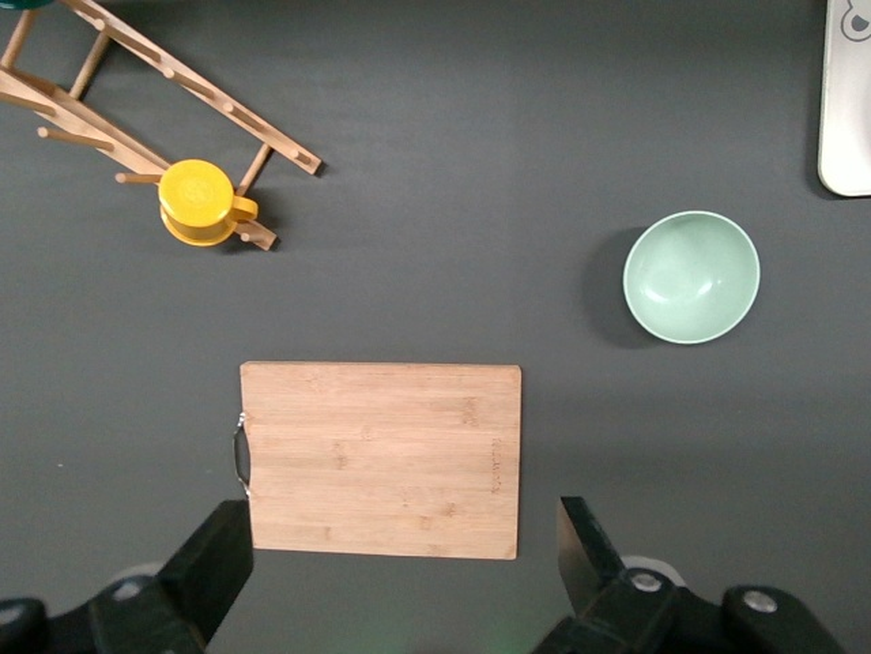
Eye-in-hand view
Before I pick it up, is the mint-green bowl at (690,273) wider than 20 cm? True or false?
false
